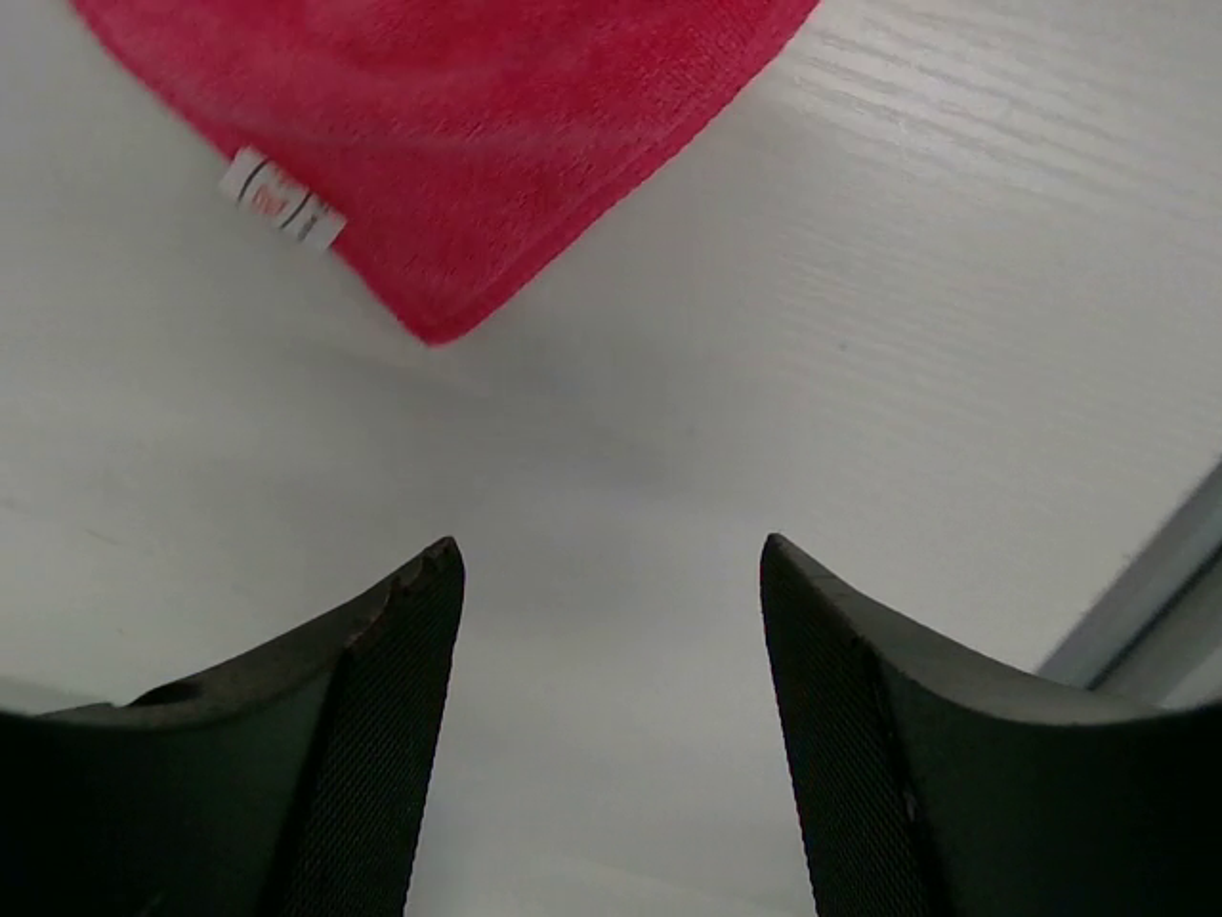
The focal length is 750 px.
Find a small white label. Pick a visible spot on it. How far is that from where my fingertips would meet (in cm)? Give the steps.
Where the fingertips would meet: at (608, 553), depth ≈ 14.9 cm
Small white label: at (281, 203), depth ≈ 17.0 cm
Forward = object depth - fingertip depth = 17.0 - 14.9 = 2.1 cm
Right of the fingertips ≈ -7.5 cm
Down from the fingertips ≈ -7.8 cm
Straight-line distance = sqrt(forward^2 + right^2 + down^2) = sqrt(2.1^2 + (-7.5)^2 + (-7.8)^2) = 11.0 cm
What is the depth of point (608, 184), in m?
0.163
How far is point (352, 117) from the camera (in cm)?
15.8
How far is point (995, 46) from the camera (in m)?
0.144
